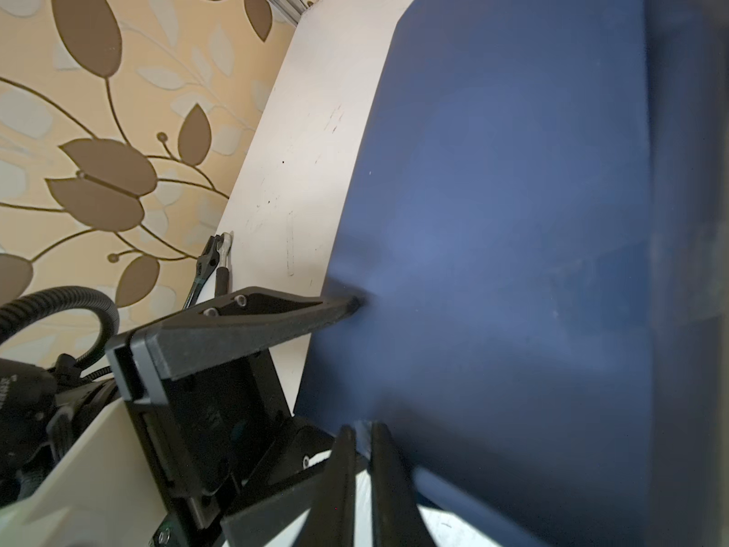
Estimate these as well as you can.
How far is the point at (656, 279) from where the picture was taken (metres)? about 0.069 metres
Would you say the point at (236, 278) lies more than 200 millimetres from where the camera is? yes
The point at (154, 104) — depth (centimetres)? about 56.1 centimetres
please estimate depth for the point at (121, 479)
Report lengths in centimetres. about 11.4 centimetres
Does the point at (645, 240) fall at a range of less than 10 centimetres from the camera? yes
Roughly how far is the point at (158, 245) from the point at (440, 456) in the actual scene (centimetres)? about 69.6 centimetres
